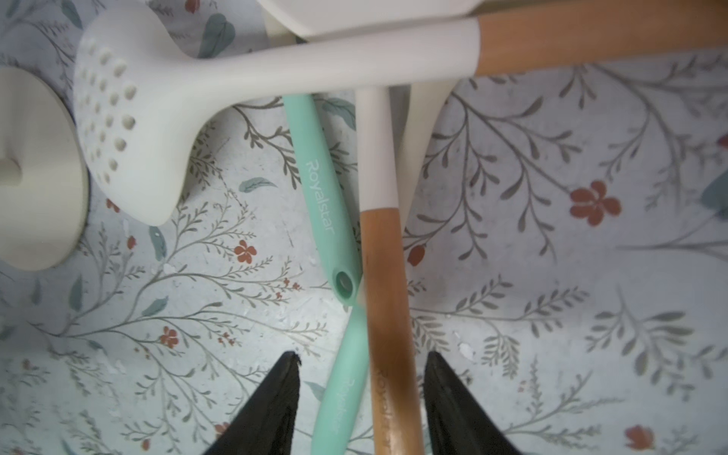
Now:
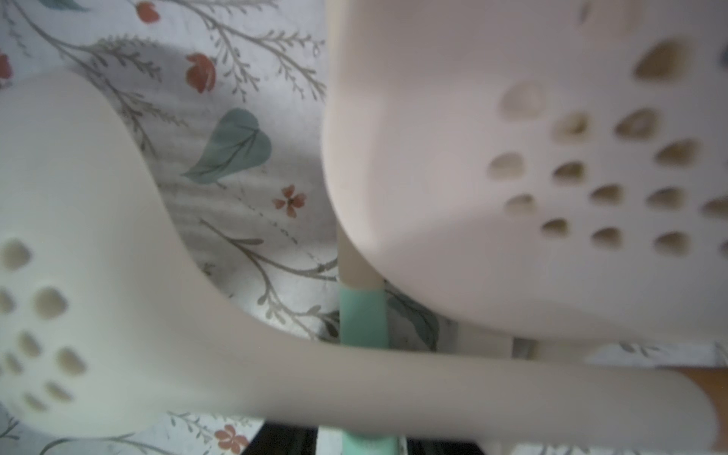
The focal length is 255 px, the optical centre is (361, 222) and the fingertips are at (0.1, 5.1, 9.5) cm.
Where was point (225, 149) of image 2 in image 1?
[211, 41]
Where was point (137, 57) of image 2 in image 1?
[160, 7]
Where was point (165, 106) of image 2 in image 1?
[177, 30]
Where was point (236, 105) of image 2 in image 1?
[212, 12]
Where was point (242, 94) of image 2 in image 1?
[215, 4]
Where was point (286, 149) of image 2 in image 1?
[243, 27]
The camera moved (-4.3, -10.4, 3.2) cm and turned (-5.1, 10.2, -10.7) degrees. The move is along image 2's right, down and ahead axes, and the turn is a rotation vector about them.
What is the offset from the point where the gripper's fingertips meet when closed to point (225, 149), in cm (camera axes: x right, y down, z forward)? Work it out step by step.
Match in image 1: (211, 41)
Lens distortion: small
Corrected for the turn = (211, 41) rotated by (5.1, -10.2, 10.7) degrees = (175, -58)
Disparity in y = -58 − 149 = -207 px
Pixels from centre = -58 − 222 = -280 px
Depth = (focal length × move down − pixels from centre × move ahead) ÷ disparity = (255 × (-10.4) − (-280) × 3.2) ÷ (-207) = (-2652 − (-896)) ÷ (-207) = -1756 ÷ (-207) = 8.5 cm
Right of the camera = (x − centre x) × depth ÷ focal length = (225 − 361) × 8.5 ÷ 255 = -4.5 cm
Down from the camera = (y − centre y) × depth ÷ focal length = (149 − 222) × 8.5 ÷ 255 = -2.4 cm
From the fingertips = (right, down, depth) − fingertips = (-4.5, -2.4, 8.5) − (0.1, 5.1, 9.5) = (-4.6, -7.5, -1.0) cm
Between the fingers? no
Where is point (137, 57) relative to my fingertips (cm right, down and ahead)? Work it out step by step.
Match in image 1: (160, 7)
Lens distortion: small
Corrected for the turn = (160, 7) rotated by (5.1, -10.2, 10.7) degrees = (108, -130)
Disparity in y = -130 − 57 = -187 px
Pixels from centre = -130 − 222 = -352 px
Depth = (focal length × move down − pixels from centre × move ahead) ÷ disparity = (255 × (-10.4) − (-352) × 3.2) ÷ (-187) = (-2652 − (-1126.4)) ÷ (-187) = -1525.6 ÷ (-187) = 8.2 cm
Right of the camera ≈ -7.3 cm
Down from the camera ≈ -4.9 cm
From the fingertips = (right, down, depth) − fingertips = (-7.3, -4.9, 8.2) − (0.1, 5.1, 9.5) = (-7.4, -10.0, -1.3) cm
Between the fingers? no
